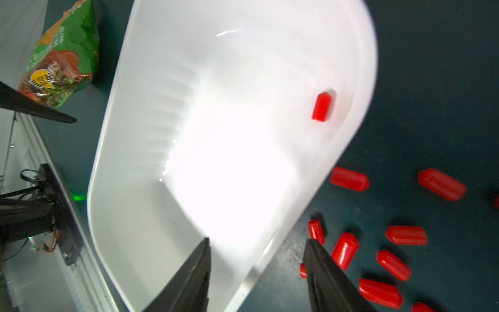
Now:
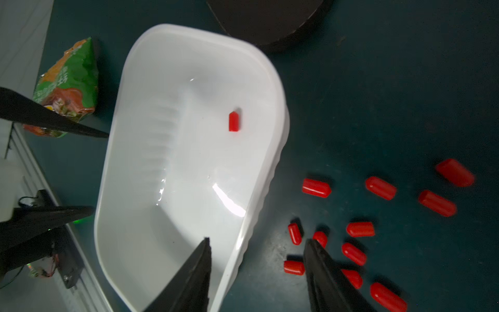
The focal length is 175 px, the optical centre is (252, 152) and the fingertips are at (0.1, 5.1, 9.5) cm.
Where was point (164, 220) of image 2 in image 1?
[167, 200]
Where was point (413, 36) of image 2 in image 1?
out of view
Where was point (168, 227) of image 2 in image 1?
[171, 207]
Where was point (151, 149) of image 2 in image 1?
[158, 116]
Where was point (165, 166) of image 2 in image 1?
[174, 137]
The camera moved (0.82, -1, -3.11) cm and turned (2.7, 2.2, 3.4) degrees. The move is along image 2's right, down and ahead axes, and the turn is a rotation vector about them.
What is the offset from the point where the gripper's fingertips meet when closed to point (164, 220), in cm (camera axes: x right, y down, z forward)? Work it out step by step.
Match in image 1: (167, 200)
Lens distortion: small
Corrected for the turn = (167, 200) rotated by (-2.7, -2.2, -3.4) degrees = (161, 215)
Shift in y = 215 - 220 = -5 px, too small to triangulate
Depth by eye: about 22.6 cm
Right of the camera: about -11.4 cm
Down from the camera: about 8.2 cm
Offset = (right, down, depth) - fingertips = (-11.4, 8.2, 22.6) - (0.1, 5.1, 9.5) = (-11.5, 3.1, 13.1) cm
Between the fingers? no
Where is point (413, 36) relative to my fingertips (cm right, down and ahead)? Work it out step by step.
Match in image 1: out of view, so can't triangulate
Depth by eye: about 13.6 cm
Right of the camera: about 12.5 cm
Down from the camera: about -8.5 cm
Offset = (right, down, depth) - fingertips = (12.5, -8.5, 13.6) - (0.1, 5.1, 9.5) = (12.4, -13.6, 4.1) cm
Between the fingers? no
